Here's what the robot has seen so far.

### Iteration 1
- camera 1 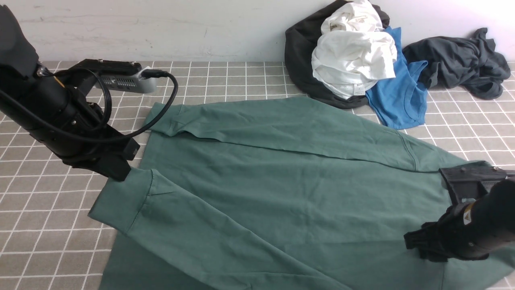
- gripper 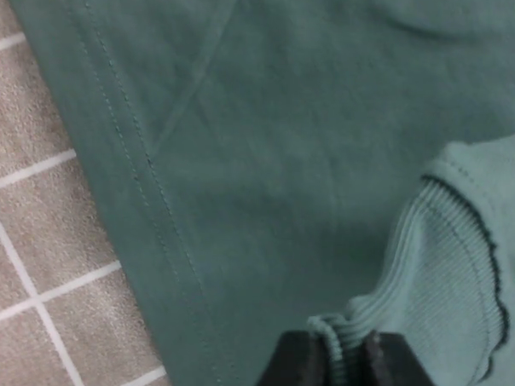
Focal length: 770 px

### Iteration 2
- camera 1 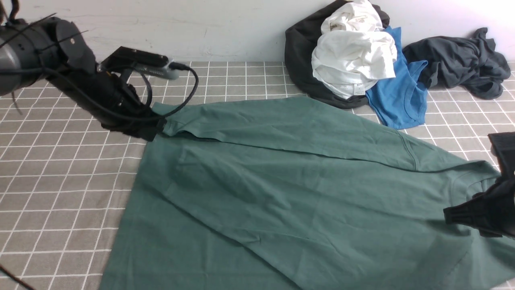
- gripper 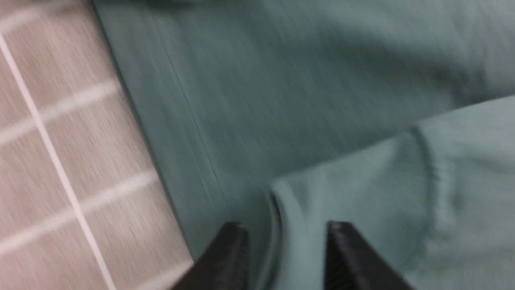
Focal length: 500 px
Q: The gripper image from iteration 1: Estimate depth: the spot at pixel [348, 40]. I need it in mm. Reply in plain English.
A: The depth is 263 millimetres.
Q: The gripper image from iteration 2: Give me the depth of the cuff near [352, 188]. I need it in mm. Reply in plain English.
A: The cuff near [352, 188] sits about 214 millimetres away.
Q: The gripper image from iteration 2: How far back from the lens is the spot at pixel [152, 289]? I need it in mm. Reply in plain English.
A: Close to 216 millimetres.
